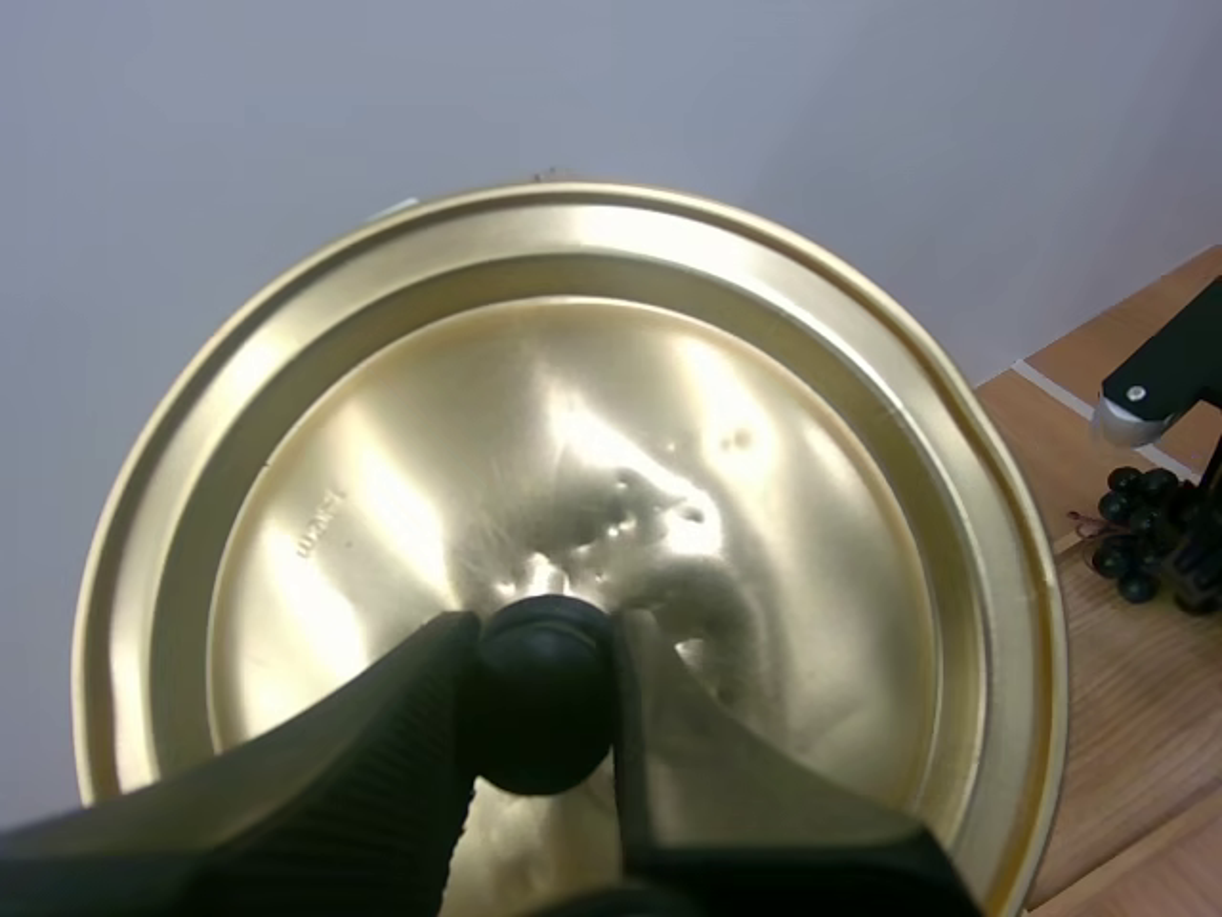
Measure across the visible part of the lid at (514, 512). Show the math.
Physical span ≈ 16.8 cm
Edge pixels: (127, 464), (1054, 579)
Apparent span = √((1054 − 127)² + (579 − 464)²) = 934 px
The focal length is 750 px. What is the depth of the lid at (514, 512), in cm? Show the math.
Distance = focal length × physical span / apparent span = 750 × 16.8 / 934 = 13.5 cm
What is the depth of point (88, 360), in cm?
29.5
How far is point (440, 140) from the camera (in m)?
0.304
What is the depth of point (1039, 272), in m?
0.554
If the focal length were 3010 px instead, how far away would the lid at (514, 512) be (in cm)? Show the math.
Distance = focal length × physical span / apparent span = 3010 × 16.8 / 934 = 54.1 cm
